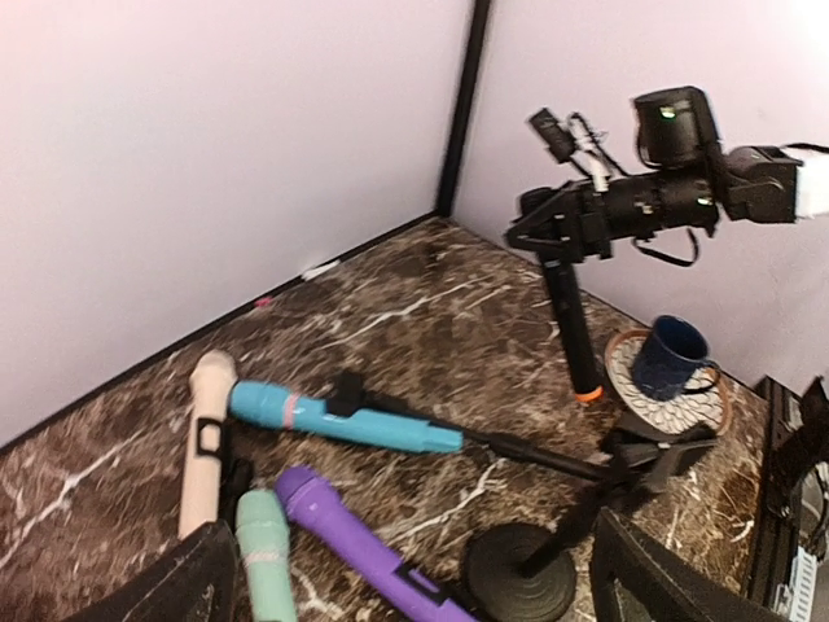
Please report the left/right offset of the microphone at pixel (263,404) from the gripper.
Left: 0.144 m
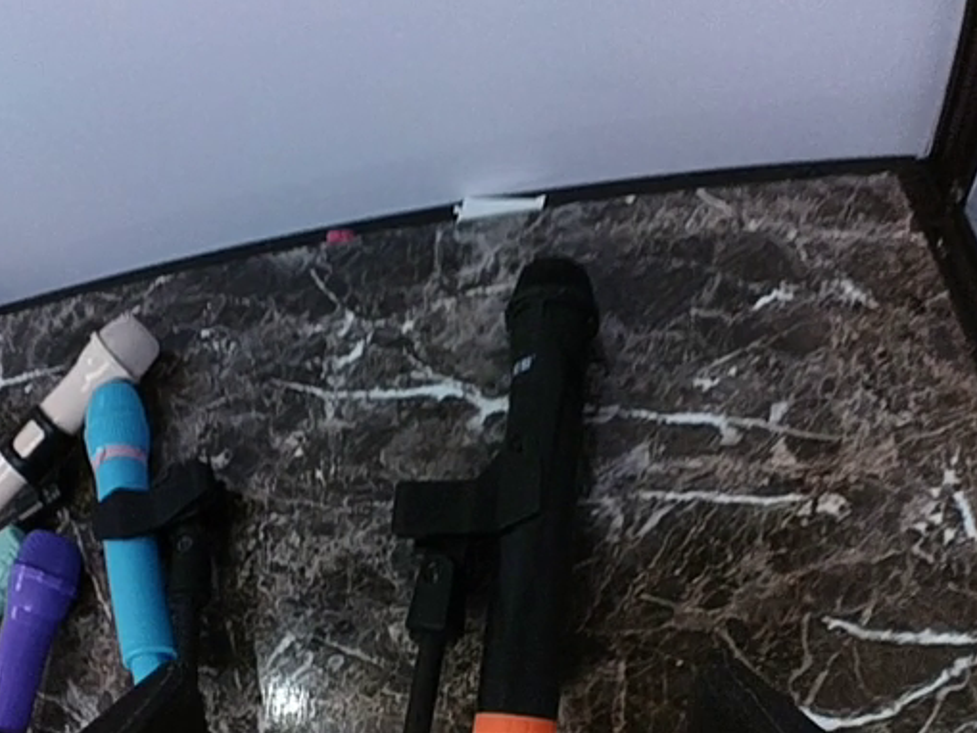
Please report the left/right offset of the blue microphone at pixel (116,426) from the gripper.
Left: 0.213 m
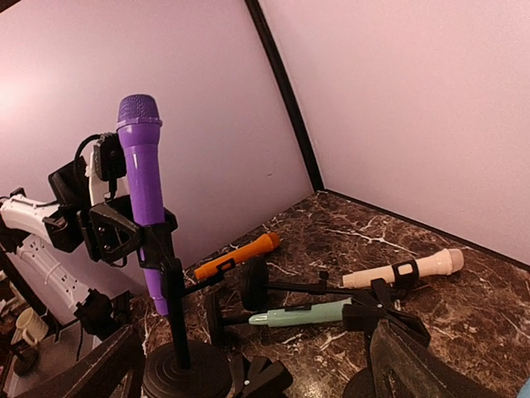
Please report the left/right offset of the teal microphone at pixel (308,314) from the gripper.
Right: 0.085 m
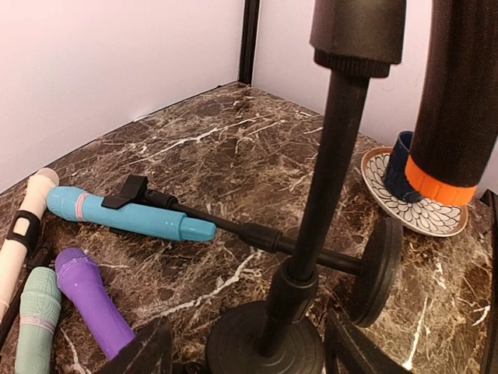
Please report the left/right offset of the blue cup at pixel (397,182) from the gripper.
Right: 0.237 m
